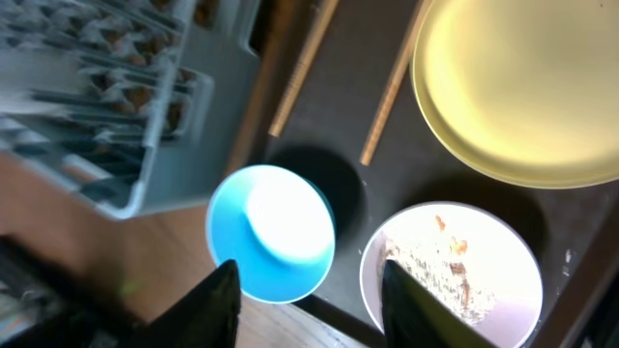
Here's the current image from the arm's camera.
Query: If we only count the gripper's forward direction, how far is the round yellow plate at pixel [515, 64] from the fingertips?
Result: approximately 0.179 meters
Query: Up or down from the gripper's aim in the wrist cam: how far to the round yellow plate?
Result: up: 0.048 meters
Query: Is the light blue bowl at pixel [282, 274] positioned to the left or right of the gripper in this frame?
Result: left
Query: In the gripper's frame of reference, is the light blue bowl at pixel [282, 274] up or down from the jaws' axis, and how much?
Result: down: 0.142 meters
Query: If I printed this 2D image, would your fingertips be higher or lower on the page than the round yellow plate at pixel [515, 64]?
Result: lower
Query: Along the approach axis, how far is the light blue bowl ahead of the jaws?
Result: approximately 0.161 meters
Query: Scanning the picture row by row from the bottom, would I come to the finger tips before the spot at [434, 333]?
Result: no
